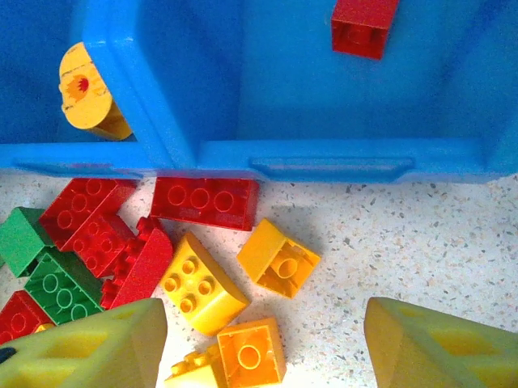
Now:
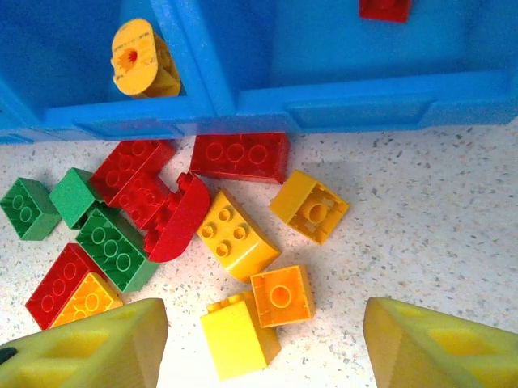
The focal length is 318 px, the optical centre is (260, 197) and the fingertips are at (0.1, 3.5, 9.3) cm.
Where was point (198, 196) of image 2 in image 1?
[160, 246]
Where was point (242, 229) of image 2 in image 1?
[208, 284]
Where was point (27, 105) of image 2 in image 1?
out of view
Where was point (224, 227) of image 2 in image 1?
[188, 280]
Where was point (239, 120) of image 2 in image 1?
[201, 172]
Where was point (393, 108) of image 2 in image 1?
[369, 165]
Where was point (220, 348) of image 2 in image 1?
out of view
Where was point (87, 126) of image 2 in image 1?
[33, 165]
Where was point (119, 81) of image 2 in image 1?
[68, 112]
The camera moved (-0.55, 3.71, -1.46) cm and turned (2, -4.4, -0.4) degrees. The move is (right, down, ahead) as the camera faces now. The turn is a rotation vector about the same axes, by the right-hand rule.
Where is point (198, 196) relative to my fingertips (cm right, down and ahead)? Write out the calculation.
Match in image 1: (160, 246)
Lens distortion: small
Without the rotation = (160, 246) rotated by (-2, 4.4, 0.4) degrees = (185, 256)
Shift in y = 256 - 196 = 60 px
Pixels from centre = 256 - 197 = 59 px
Depth = (focal length * move down - pixels from centre * move ahead) / shift = (318 * 3.71 - 59 * (-1.46)) / 60 = (1179.78 - (-86.14)) / 60 = 1265.92 / 60 = 21.1 cm
Right of the camera = (x - centre x) * depth / focal length = (198 - 260) * 21.1 / 318 = -4.1 cm
Down from the camera = (y - centre y) * depth / focal length = (196 - 197) * 21.1 / 318 = -0.1 cm
From the fingertips = (right, down, depth) - fingertips = (-4.1, -0.1, 21.1) - (0.1, 3.5, 9.3) = (-4.2, -3.6, 11.8) cm
Between the fingers? no
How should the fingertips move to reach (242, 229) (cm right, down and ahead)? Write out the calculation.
Match in image 1: (208, 284)
Lens distortion: small
Without the rotation = (208, 284) rotated by (-2, 4.4, 0.4) degrees = (232, 295)
Shift in y = 295 - 229 = 66 px
Pixels from centre = 295 - 197 = 98 px
Depth = (focal length * move down - pixels from centre * move ahead) / shift = (318 * 3.71 - 98 * (-1.46)) / 66 = (1179.78 - (-143.08)) / 66 = 1322.86 / 66 = 20.0 cm
Right of the camera = (x - centre x) * depth / focal length = (242 - 260) * 20.0 / 318 = -1.1 cm
Down from the camera = (y - centre y) * depth / focal length = (229 - 197) * 20.0 / 318 = 2.0 cm
From the fingertips = (right, down, depth) - fingertips = (-1.1, 2.0, 20.0) - (0.1, 3.5, 9.3) = (-1.2, -1.5, 10.7) cm
Between the fingers? no
